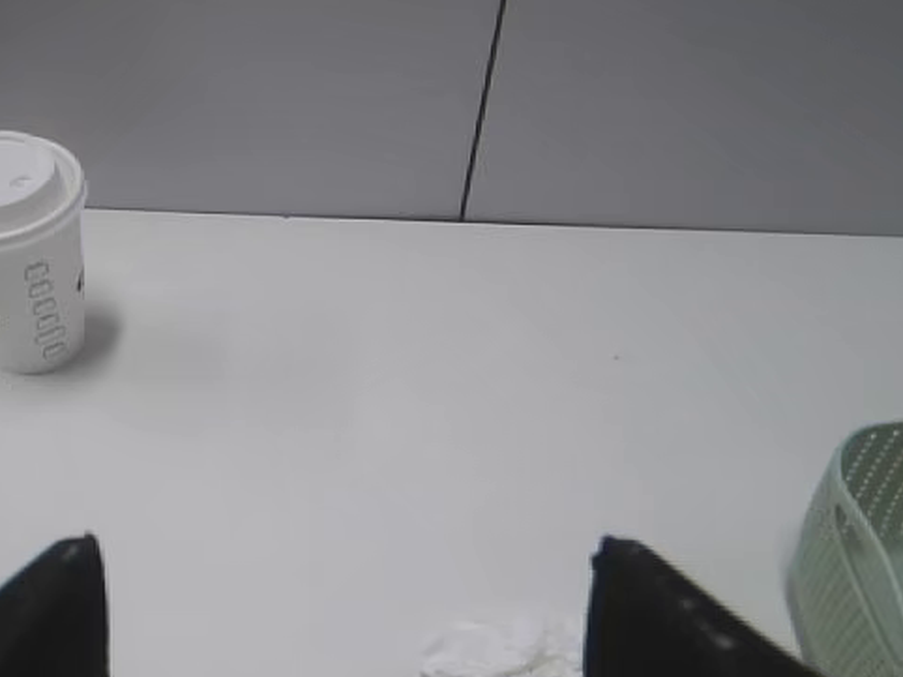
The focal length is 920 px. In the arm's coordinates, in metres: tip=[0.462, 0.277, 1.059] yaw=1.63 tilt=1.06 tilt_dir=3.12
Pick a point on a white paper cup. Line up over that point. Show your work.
White paper cup: pixel (4, 250)
Going straight down, the gripper lands: below the image
Error right in the image ≈ -0.133 m
Error up in the image ≈ 0.272 m
Image right, in the arm's axes = (cos(yaw), sin(yaw)) = (cos(1.63), sin(1.63)) = (-0.059, 0.998)
Image up, in the arm's axes = (-sin(yaw), cos(yaw)) = (-0.998, -0.059)
Move = error right × image right + error up × image up = -0.133 × (-0.059, 0.998) + 0.272 × (-0.998, -0.059) = (-0.264, -0.149) m
Target = tip + move = (0.462, 0.277) + (-0.264, -0.149) = (0.198, 0.128) m
Length of the move = √((-0.264)² + (-0.149)²) = 0.303 m
Already lined up (within 0.02 m)? 0.303 ≥ 0.02, so no
